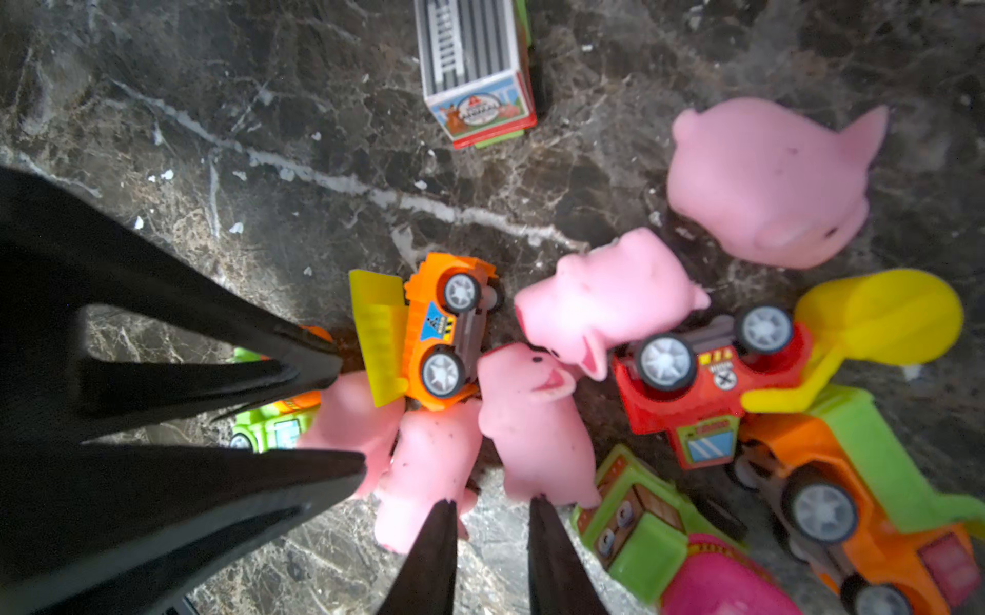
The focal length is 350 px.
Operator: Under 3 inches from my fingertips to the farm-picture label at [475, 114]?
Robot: nope
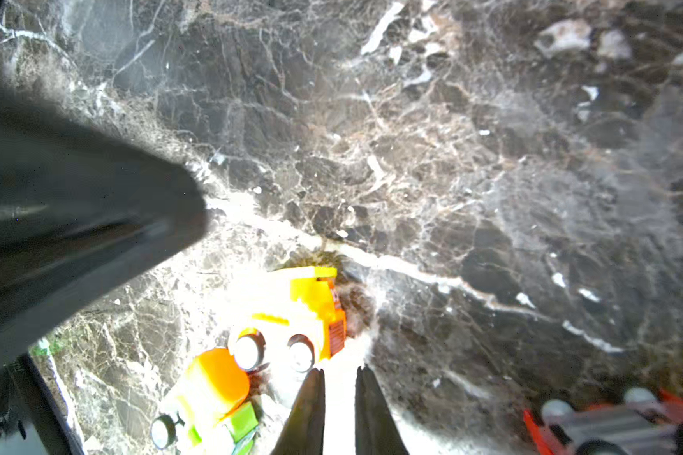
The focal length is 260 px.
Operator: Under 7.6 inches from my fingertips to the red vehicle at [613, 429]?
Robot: yep
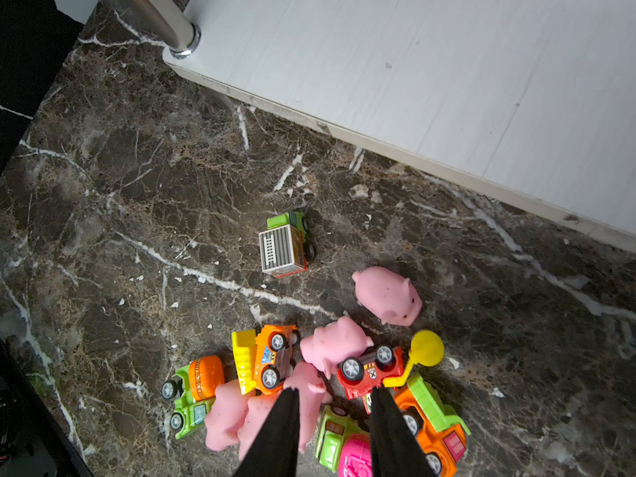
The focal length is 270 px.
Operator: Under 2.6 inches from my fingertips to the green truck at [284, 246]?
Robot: nope
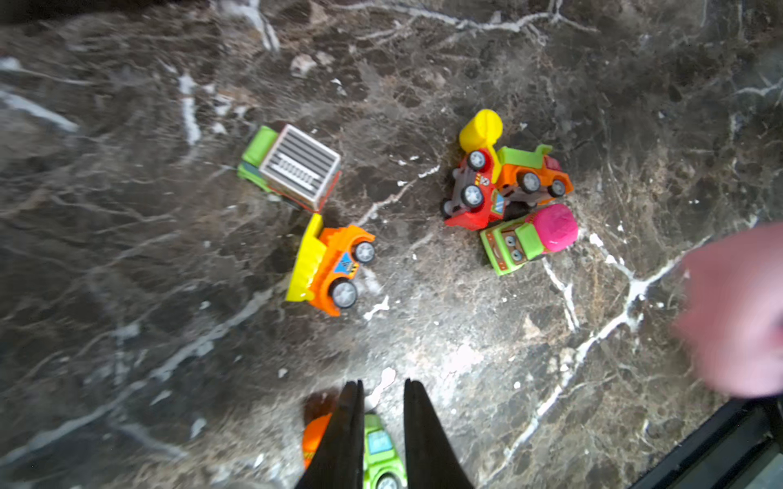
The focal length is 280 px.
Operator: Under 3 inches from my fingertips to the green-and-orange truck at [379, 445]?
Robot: yep
